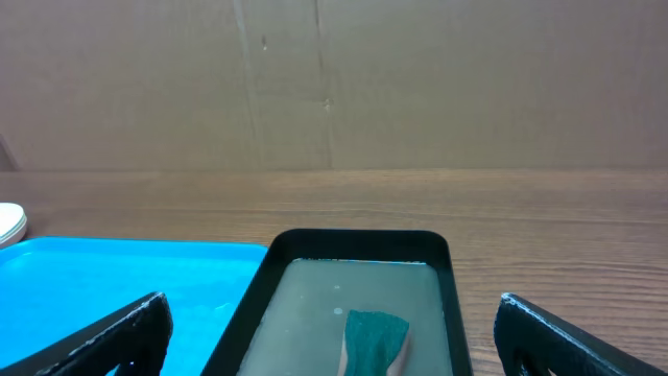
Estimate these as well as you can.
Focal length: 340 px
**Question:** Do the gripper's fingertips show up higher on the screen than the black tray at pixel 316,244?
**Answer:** No.

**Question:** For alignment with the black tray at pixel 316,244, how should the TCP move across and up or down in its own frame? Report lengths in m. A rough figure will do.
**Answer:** Move the gripper 0.02 m left and 0.16 m down.

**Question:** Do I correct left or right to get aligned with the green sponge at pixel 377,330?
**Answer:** Right, I think.

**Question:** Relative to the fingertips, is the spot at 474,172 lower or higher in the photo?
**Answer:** In the photo, the spot at 474,172 appears higher than the fingertips.

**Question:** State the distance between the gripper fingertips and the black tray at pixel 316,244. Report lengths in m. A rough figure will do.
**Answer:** Roughly 0.30 m.

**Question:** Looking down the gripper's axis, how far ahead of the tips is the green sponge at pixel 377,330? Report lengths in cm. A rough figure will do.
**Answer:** About 14 cm.

